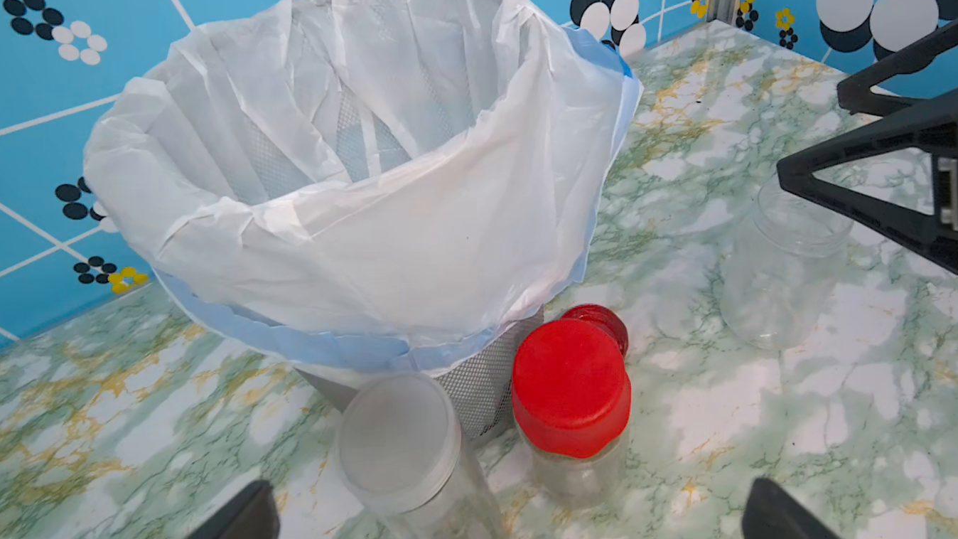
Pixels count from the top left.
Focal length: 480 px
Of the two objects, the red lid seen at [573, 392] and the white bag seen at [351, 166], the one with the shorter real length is the red lid.
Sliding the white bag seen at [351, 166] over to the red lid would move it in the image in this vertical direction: down.
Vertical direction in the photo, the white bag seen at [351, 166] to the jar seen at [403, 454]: down.
